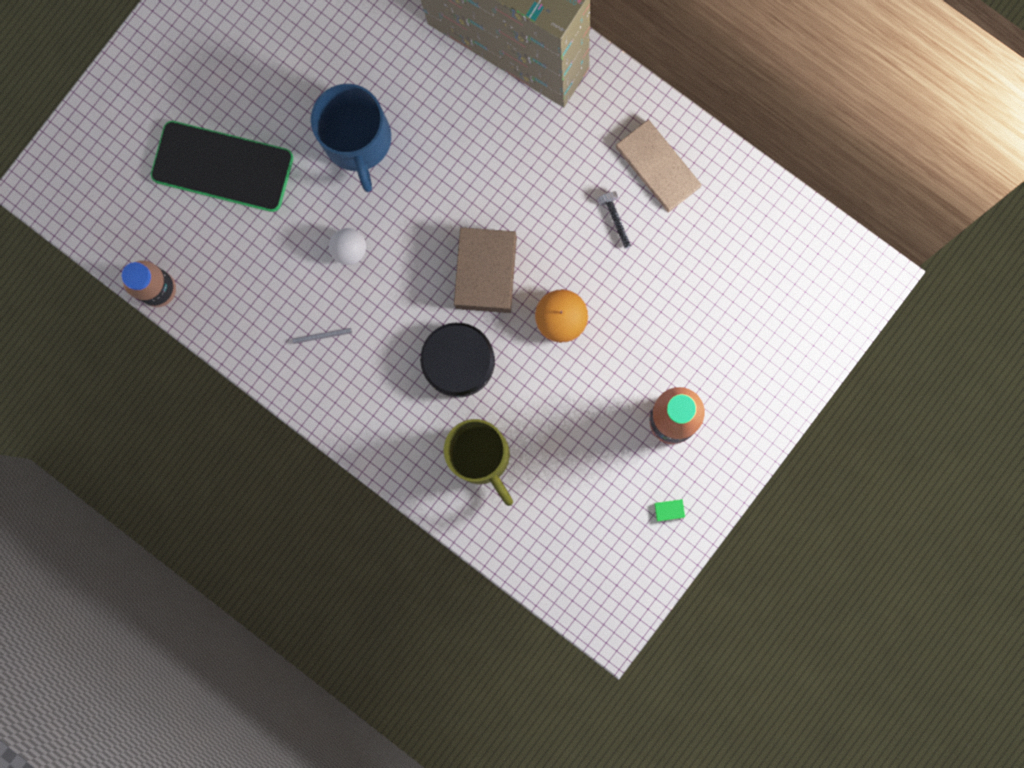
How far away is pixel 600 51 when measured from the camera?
209.1cm

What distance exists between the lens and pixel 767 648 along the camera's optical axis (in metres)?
2.892

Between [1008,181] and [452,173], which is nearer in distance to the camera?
[1008,181]

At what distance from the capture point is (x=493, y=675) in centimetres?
290.6

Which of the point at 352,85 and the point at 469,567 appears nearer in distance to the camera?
the point at 352,85

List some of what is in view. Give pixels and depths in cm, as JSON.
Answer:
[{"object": "ball", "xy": [347, 246], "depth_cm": 203.9}]

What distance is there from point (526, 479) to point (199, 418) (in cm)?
106.2

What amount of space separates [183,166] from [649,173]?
0.548m

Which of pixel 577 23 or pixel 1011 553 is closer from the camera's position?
pixel 577 23

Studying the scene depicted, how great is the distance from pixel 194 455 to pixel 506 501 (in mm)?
1114

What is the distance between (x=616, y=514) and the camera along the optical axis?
204.2cm

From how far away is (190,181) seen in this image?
2089 mm

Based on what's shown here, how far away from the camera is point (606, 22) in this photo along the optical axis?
2361mm

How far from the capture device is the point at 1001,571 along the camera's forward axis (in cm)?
288.8

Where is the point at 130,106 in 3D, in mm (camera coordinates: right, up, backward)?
(-454, 330, -2108)

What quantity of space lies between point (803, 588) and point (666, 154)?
1.076 m

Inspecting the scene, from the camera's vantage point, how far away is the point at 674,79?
7.824 feet

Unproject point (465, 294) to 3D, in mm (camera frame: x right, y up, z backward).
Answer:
(-53, 102, -2029)
